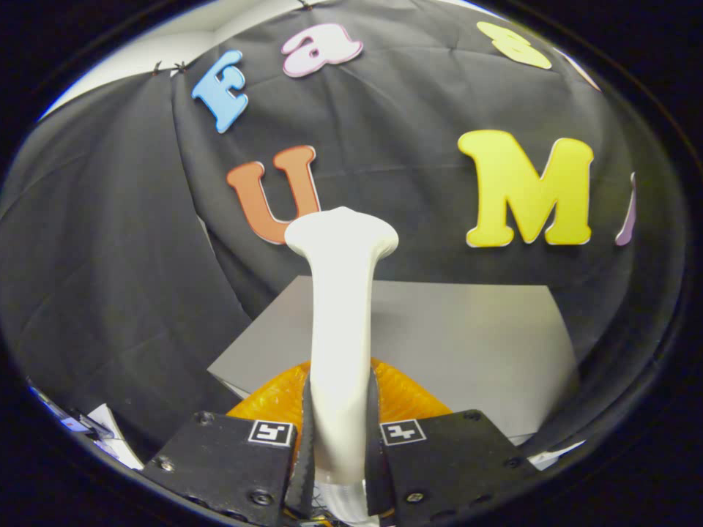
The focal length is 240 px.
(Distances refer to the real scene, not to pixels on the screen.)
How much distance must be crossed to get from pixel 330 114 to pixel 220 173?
375 millimetres

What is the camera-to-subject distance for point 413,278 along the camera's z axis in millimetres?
636

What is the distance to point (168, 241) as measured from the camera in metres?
0.575

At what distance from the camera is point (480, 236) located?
51.9cm

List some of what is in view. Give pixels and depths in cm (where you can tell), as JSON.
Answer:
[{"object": "grey table", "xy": [475, 336], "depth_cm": 26.8}, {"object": "garment steamer", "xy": [342, 322]}]

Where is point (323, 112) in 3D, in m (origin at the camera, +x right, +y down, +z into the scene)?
(-0.062, -0.411, 0.443)

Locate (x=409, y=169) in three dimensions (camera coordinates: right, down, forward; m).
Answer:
(0.134, -0.245, 0.486)

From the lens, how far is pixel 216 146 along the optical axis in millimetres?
530

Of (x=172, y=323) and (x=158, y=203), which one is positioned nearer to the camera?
(x=158, y=203)

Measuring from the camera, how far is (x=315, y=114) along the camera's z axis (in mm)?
449

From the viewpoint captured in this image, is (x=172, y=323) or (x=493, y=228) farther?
(x=172, y=323)

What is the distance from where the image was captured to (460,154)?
43.6 cm

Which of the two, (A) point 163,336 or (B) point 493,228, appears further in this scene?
(A) point 163,336

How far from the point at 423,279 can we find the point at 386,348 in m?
0.388

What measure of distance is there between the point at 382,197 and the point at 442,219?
15.7cm

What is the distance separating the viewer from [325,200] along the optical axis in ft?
1.877

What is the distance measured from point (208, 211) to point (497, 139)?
829 millimetres

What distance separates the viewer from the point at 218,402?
0.741 meters
